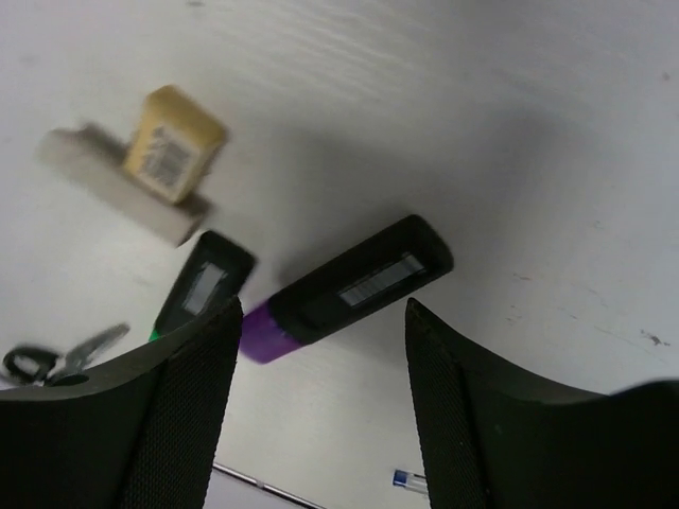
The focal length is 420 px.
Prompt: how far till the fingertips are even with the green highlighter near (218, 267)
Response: 2.0 cm

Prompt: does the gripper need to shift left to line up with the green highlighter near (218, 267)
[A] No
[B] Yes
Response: B

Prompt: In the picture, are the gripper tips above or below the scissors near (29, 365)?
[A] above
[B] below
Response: A

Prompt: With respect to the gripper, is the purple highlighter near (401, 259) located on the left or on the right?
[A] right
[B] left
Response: A

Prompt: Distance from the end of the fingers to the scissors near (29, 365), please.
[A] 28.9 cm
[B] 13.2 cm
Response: A

